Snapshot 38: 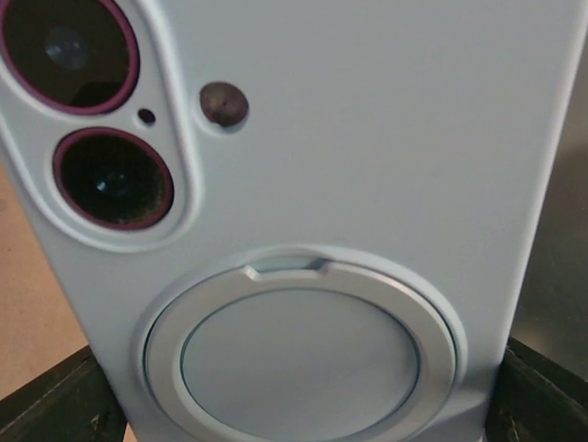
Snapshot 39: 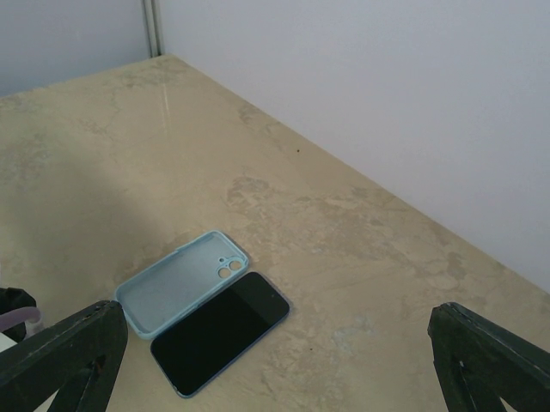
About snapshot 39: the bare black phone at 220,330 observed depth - 36.2 centimeters.
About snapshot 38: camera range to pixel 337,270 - 6.8 centimeters.
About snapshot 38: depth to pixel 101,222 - 6.5 centimeters.
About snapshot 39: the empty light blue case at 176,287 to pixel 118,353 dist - 32.0 centimeters.
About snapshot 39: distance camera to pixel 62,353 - 6.9 centimeters.
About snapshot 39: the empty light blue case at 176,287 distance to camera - 39.8 centimeters.
